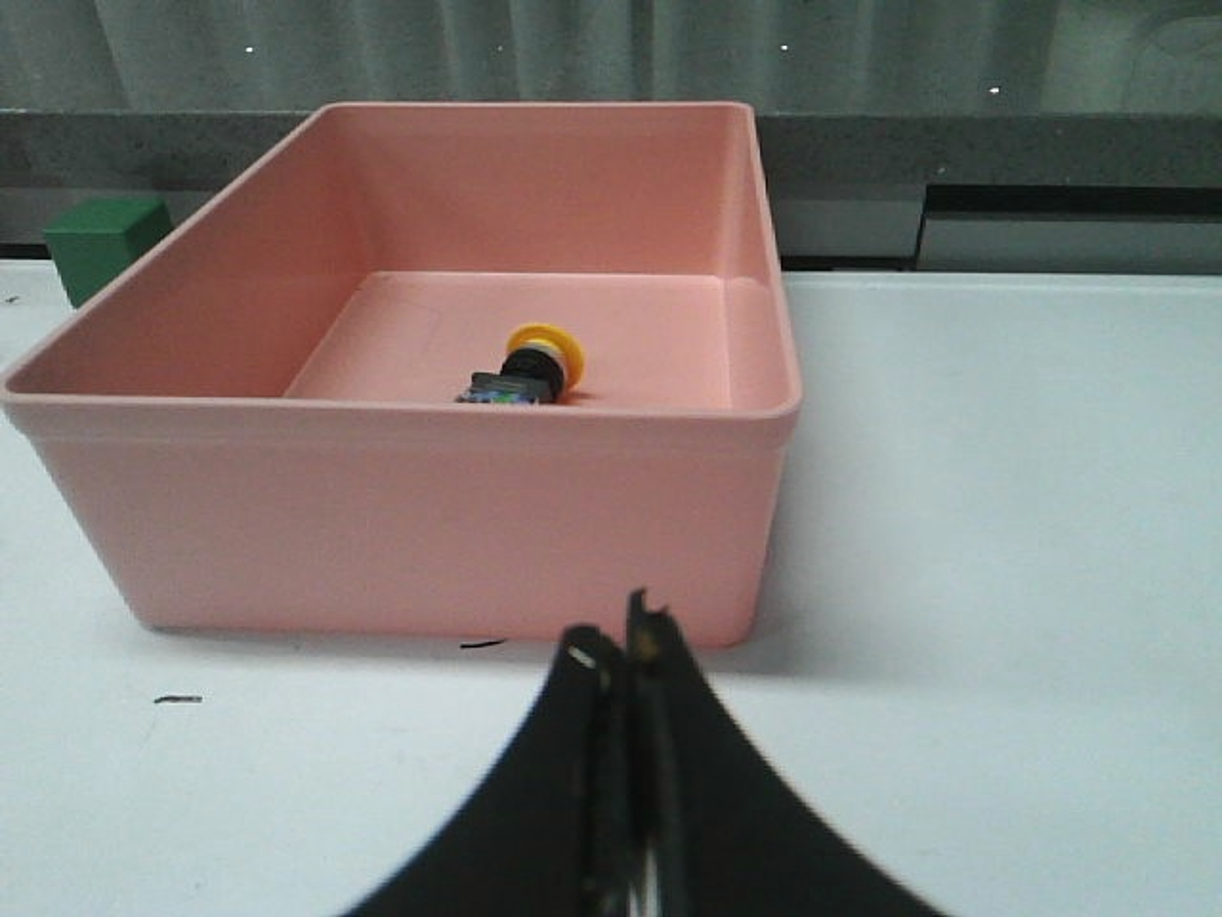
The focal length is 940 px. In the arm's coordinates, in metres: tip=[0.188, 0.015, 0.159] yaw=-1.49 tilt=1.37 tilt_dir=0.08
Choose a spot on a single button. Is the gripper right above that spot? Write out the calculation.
Single button: at (522, 375)
Spot straight below the gripper: below the image
Gap right in the image ≈ -0.046 m
Gap up in the image ≈ 0.288 m
Image right, in the arm's axes = (cos(yaw), sin(yaw)) = (cos(-1.49), sin(-1.49)) = (0.081, -0.997)
Image up, in the arm's axes = (-sin(yaw), cos(yaw)) = (0.997, 0.081)
Move = gap right * image right + gap up * image up = -0.046 * (0.081, -0.997) + 0.288 * (0.997, 0.081) = (0.283, 0.069) m
Target = tip + move = (0.188, 0.015) + (0.283, 0.069) = (0.471, 0.084) m
Length of the move = sqrt(0.283^2 + 0.069^2) = 0.291 m
Lined up (within 0.02 m)? 0.291 >= 0.02, so no
